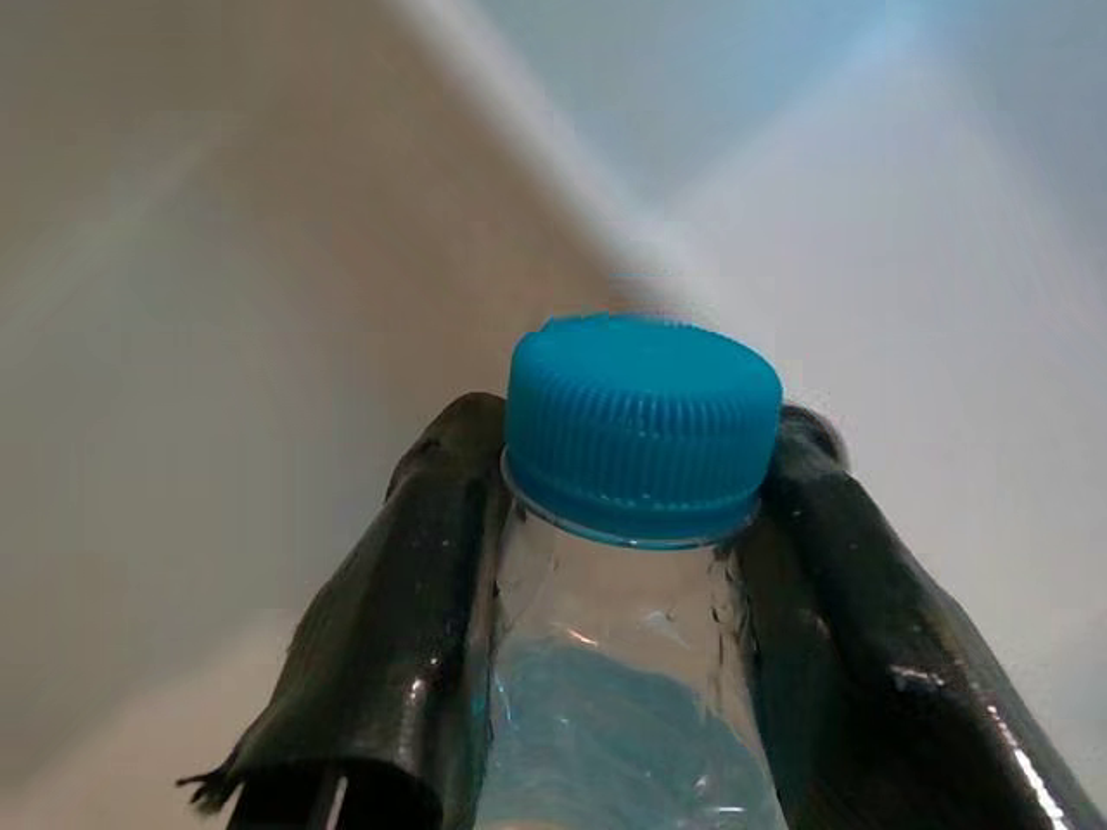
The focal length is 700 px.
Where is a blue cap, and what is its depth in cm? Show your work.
Pixel: (644, 419)
Edge pixels: (508, 408), (770, 452)
Apparent size = sqrt((770 - 508)^2 + (452 - 408)^2) = 266 px
Real size: about 2.7 cm
Depth = focal length * real size / apparent size = 700 * 2.7 / 266 = 7.1 cm
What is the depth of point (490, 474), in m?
0.073
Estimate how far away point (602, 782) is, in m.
0.088
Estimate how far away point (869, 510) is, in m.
0.068
